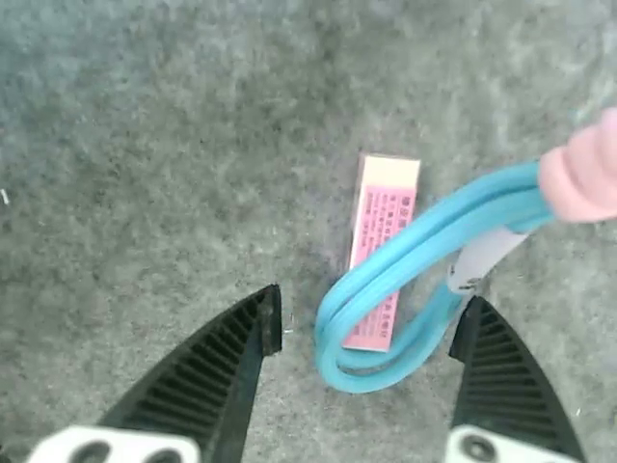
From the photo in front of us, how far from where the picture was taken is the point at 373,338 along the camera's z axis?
0.450ft

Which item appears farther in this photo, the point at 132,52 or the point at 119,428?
the point at 132,52

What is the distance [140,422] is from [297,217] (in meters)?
0.075

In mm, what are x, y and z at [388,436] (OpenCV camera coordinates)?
(26, 75, 160)

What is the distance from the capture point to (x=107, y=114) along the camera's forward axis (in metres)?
0.127

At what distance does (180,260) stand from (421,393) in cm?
9.6

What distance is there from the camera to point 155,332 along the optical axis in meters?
0.145

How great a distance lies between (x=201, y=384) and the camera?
0.093 m

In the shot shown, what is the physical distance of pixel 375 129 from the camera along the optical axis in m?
0.132

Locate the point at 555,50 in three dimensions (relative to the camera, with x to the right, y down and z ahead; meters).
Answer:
(0.070, -0.053, 0.128)

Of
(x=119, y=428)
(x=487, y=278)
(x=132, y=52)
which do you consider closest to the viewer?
(x=119, y=428)

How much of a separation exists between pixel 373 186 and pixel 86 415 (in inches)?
5.00

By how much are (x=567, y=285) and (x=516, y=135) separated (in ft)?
0.182

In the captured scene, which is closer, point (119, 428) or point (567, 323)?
point (119, 428)

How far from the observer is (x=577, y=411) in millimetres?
162

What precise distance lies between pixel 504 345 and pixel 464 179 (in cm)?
5.4

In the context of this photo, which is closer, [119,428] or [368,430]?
[119,428]

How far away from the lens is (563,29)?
12.7cm

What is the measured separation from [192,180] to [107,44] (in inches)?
1.72

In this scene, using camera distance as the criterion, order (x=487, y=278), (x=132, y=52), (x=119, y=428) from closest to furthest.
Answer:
1. (x=119, y=428)
2. (x=132, y=52)
3. (x=487, y=278)

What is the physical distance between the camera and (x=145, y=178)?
133mm

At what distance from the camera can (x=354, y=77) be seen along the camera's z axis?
5.03 inches

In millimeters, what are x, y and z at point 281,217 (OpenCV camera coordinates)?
(-11, -5, 137)
